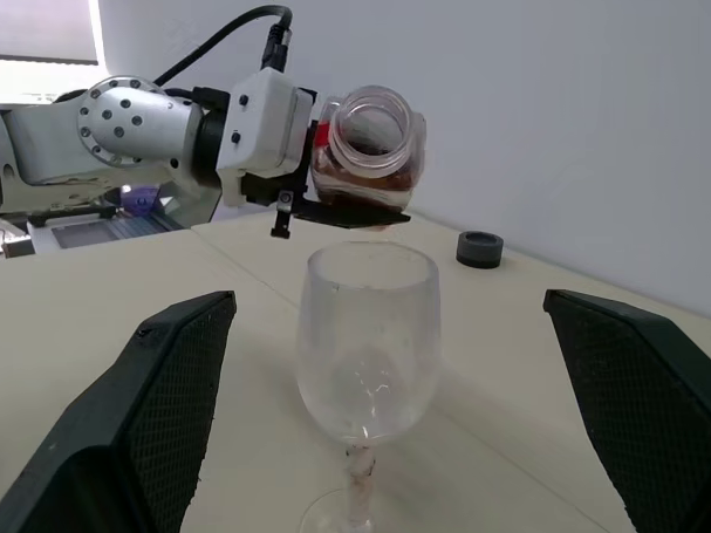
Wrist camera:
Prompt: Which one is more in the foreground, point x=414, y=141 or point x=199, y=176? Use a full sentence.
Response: Depth-wise, of point x=414, y=141 and point x=199, y=176, the nearer is point x=414, y=141.

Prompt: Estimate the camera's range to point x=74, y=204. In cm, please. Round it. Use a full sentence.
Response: The camera is separated from point x=74, y=204 by 28 centimeters.

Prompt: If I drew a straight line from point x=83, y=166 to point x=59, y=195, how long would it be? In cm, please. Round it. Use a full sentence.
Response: The real-world distance between point x=83, y=166 and point x=59, y=195 is approximately 3 centimeters.

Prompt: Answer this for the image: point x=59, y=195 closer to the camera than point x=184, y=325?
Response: No

